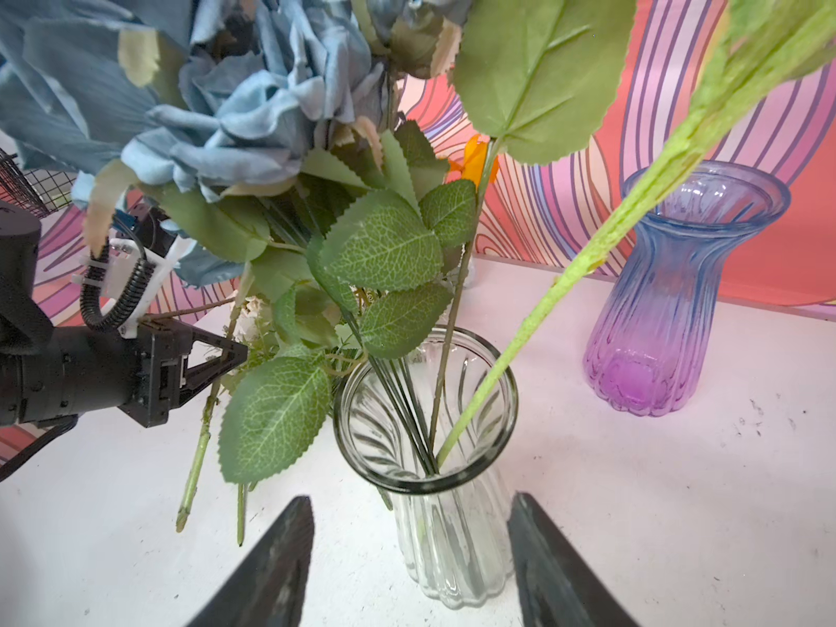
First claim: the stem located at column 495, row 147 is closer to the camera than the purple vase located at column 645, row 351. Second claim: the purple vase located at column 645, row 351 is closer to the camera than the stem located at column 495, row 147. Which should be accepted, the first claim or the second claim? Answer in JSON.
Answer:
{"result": "the first claim"}
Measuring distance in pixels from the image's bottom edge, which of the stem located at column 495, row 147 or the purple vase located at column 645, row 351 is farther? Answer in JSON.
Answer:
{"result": "the stem"}
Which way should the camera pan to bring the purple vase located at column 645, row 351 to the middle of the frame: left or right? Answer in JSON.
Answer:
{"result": "right"}
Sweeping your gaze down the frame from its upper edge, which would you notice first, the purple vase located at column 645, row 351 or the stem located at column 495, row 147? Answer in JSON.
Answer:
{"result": "the stem"}
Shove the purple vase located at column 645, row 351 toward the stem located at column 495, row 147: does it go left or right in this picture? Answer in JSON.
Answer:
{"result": "left"}
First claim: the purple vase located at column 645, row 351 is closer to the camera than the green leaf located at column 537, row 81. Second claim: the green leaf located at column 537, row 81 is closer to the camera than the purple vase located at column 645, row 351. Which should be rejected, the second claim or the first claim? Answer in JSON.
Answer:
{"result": "the first claim"}
